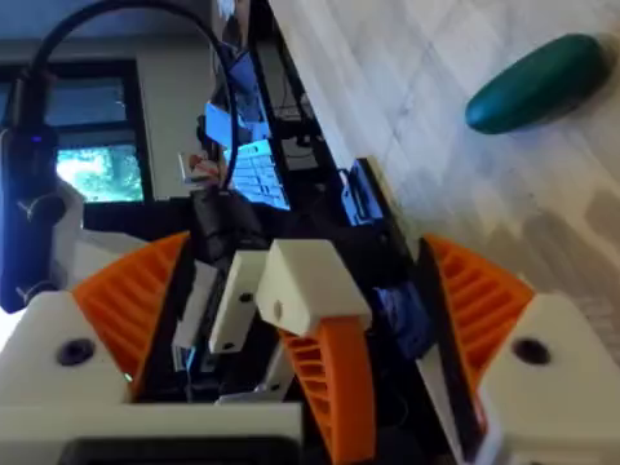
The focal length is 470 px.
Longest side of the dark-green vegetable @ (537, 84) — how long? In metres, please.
I'd put the dark-green vegetable @ (537, 84) at 0.075 metres.
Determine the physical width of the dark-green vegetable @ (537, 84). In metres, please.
Close to 0.035 metres.
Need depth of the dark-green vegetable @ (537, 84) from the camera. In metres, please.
The depth is 0.235 metres.
